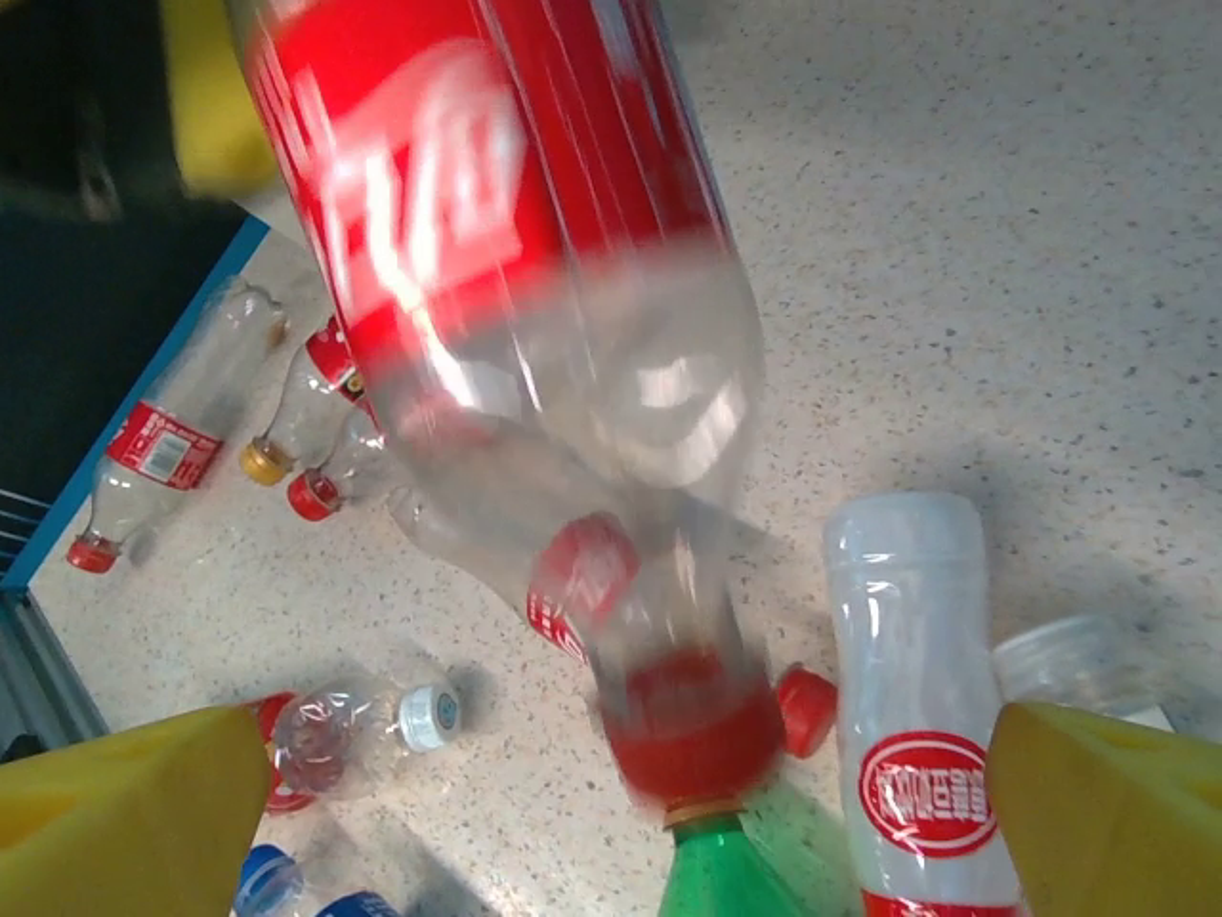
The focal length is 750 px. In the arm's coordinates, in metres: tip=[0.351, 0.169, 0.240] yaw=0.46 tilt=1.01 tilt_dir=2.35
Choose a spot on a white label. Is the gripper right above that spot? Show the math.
White label: pixel (930, 793)
Going straight down, the gripper lands at: (873, 805)
Gap right in the picture ≈ 0.017 m
Gap up in the picture ≈ 0.004 m
Picture right, in the arm's axes = (cos(yaw), sin(yaw)) = (cos(0.46), sin(0.46)) = (0.896, 0.444)
Picture up, in the arm's axes = (-sin(yaw), cos(yaw)) = (-0.444, 0.896)
Move = gap right * picture right + gap up * picture up = 0.017 * (0.896, 0.444) + 0.004 * (-0.444, 0.896) = (0.013, 0.011) m
Goal = tip + move = (0.351, 0.169) + (0.013, 0.011) = (0.364, 0.180) m
Length of the move = sqrt(0.013^2 + 0.011^2) = 0.017 m
Lined up (within 0.02 m)? 0.017 < 0.02, so yes
